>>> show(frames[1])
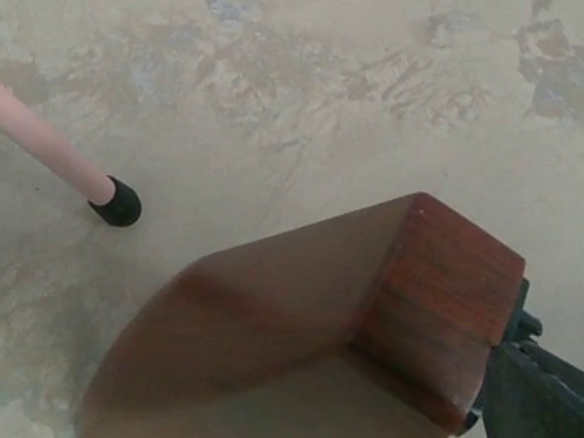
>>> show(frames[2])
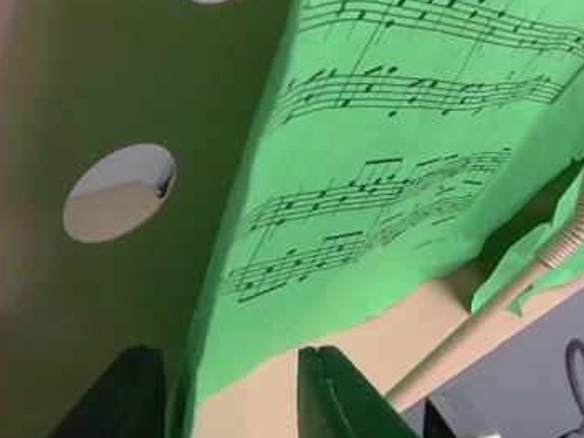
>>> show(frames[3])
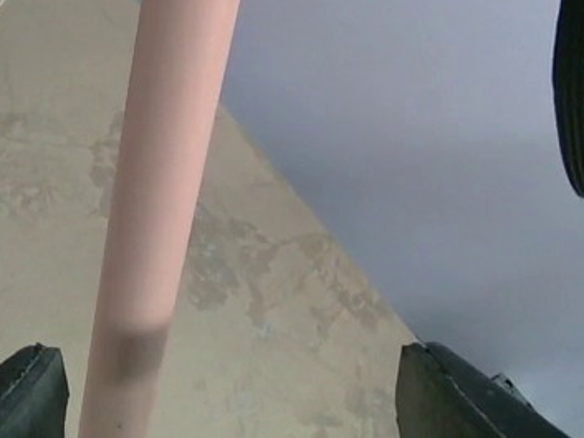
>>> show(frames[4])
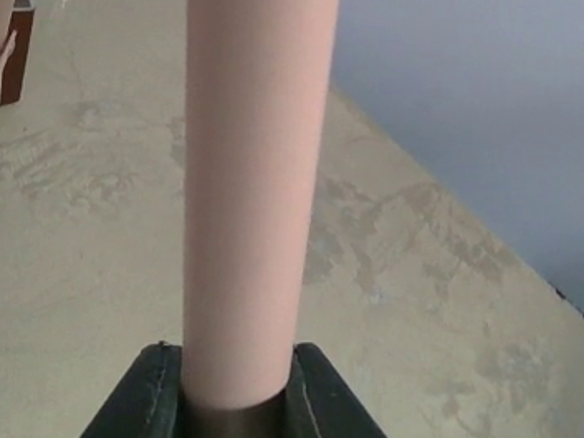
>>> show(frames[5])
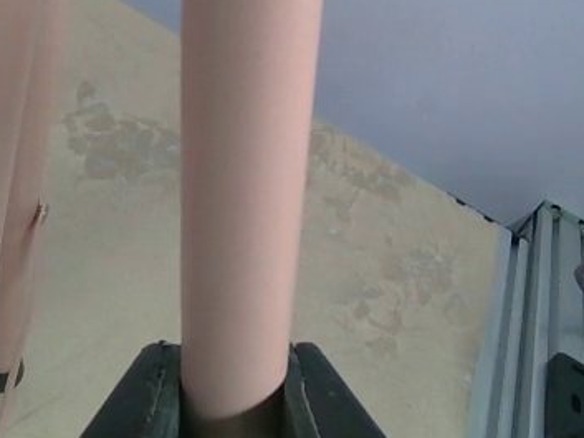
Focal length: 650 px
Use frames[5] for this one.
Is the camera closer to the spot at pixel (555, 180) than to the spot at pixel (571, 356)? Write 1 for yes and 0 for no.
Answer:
0
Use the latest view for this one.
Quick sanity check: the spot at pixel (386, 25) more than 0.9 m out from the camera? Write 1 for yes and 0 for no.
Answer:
0
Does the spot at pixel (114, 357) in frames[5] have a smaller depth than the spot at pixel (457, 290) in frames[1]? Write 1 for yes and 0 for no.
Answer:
0
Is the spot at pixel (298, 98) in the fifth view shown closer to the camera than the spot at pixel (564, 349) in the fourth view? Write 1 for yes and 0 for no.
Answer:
1
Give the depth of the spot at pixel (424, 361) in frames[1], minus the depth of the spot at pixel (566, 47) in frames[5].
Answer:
-0.476 m
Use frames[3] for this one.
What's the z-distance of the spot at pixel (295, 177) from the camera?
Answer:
0.702 m
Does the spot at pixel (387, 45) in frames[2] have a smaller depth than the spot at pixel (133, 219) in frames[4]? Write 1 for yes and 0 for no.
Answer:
1
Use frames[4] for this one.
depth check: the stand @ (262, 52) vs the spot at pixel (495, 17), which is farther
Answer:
the spot at pixel (495, 17)
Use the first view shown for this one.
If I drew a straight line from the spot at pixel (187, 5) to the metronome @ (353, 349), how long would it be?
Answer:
0.309 m
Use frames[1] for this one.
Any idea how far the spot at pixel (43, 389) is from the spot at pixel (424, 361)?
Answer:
0.210 m
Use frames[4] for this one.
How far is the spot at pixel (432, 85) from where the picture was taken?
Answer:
0.623 m
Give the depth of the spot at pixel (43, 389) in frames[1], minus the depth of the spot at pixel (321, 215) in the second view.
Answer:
0.133 m
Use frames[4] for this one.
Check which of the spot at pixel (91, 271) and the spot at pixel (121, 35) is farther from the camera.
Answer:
the spot at pixel (121, 35)
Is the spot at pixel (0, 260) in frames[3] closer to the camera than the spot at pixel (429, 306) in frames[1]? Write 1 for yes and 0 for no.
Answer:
0
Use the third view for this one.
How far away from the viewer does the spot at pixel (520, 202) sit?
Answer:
0.630 m
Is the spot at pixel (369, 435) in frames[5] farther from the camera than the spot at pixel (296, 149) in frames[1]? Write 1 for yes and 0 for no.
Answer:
0
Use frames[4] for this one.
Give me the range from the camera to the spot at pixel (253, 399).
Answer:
0.079 m
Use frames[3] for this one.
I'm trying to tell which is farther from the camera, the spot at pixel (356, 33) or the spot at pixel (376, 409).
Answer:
the spot at pixel (356, 33)
